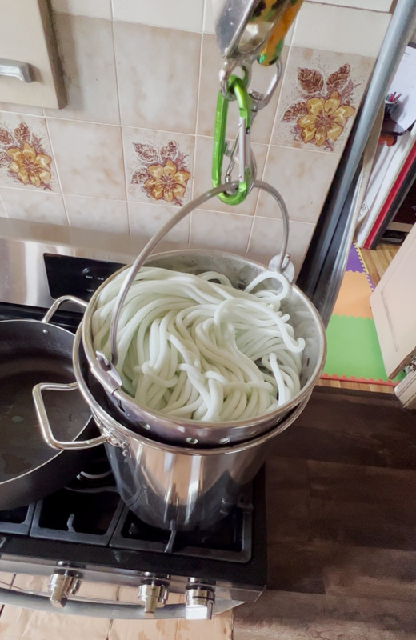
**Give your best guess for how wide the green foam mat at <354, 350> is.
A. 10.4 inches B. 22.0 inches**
A

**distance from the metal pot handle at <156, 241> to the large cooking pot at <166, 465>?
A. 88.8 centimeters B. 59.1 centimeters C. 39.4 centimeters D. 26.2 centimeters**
D

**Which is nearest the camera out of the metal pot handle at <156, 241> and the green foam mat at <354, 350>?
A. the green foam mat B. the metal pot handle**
B

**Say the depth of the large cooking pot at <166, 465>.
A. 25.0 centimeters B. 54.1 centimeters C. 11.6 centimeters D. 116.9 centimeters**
B

